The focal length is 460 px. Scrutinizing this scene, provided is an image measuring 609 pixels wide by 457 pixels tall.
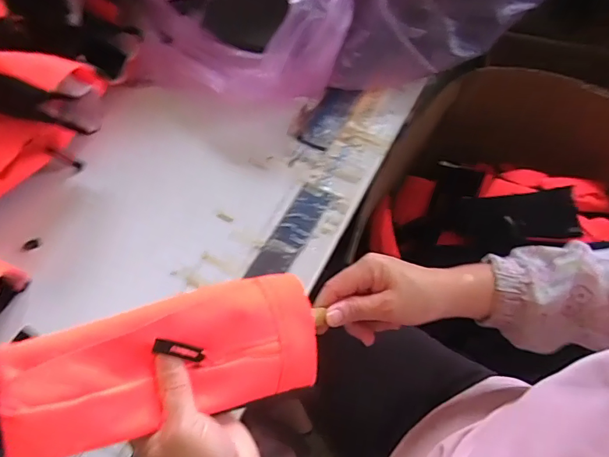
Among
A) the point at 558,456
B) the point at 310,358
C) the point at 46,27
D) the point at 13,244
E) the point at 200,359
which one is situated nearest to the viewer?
the point at 558,456

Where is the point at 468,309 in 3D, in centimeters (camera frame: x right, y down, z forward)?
(14.3, 7.1, 40.0)

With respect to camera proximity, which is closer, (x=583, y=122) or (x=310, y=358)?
(x=310, y=358)

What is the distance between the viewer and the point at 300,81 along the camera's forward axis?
597mm

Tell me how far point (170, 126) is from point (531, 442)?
49.9cm

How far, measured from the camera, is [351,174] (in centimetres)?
57.7

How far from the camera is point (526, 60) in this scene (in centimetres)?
134.1

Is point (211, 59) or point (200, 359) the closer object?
point (200, 359)

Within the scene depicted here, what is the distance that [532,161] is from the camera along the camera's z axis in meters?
1.07

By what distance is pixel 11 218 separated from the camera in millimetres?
519

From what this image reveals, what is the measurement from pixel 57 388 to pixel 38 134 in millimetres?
366

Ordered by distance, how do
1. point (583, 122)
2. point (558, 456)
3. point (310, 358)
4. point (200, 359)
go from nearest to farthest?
point (558, 456) < point (200, 359) < point (310, 358) < point (583, 122)

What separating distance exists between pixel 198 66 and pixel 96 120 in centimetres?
14.0

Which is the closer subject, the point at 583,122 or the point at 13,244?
the point at 13,244

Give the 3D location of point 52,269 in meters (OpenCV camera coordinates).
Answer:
(-0.292, 0.048, 0.530)

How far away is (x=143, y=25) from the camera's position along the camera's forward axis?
2.086 feet

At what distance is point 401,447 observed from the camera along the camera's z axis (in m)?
0.43

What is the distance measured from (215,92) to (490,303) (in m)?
0.39

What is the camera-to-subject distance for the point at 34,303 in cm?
51.2

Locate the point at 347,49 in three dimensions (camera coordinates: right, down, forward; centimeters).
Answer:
(5.2, -21.7, 58.0)

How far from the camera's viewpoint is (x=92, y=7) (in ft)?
2.01

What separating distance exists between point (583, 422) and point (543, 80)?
33.59 inches

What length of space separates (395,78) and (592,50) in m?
1.05
